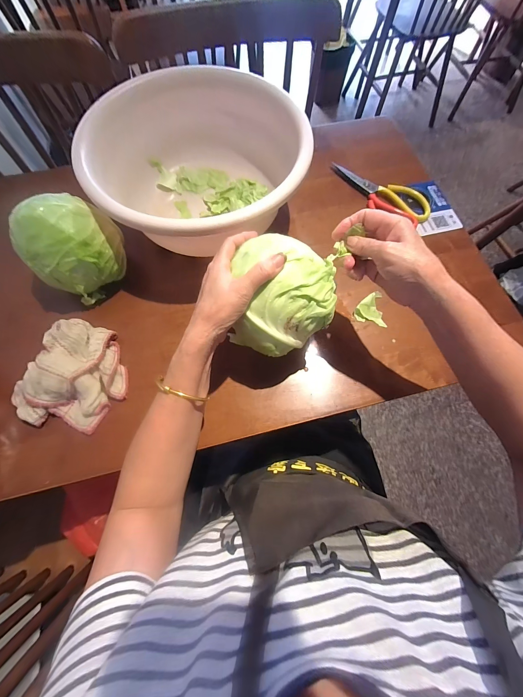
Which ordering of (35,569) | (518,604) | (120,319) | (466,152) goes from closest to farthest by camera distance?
1. (518,604)
2. (120,319)
3. (35,569)
4. (466,152)

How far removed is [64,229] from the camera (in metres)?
0.34

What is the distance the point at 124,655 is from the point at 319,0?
968mm

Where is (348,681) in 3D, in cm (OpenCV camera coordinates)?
(4.7, 17.9, 14.3)

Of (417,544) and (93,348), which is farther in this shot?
(93,348)

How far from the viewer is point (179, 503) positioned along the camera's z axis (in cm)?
31.0

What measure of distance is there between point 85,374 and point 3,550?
0.57 metres

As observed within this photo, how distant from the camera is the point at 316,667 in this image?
0.15 metres

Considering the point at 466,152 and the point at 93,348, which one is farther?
the point at 466,152

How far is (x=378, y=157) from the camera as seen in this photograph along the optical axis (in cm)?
58.2

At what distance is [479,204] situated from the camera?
5.044 ft

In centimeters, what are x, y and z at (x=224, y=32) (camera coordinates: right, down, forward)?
(-7.6, -64.1, 53.9)

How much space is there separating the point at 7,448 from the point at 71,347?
0.17m

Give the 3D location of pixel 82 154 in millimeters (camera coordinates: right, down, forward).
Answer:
(-252, -273, 373)

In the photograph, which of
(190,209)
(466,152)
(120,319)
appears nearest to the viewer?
(120,319)

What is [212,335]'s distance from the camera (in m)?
0.28

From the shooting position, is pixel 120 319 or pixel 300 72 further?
pixel 300 72

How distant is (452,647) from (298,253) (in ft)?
1.05

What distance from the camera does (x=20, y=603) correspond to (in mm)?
493

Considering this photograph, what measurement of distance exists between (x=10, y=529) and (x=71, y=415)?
1.597 feet

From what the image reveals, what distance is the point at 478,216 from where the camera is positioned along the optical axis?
147.7cm

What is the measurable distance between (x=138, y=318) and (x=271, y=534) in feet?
1.16

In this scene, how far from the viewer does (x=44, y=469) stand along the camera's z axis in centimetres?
35.4
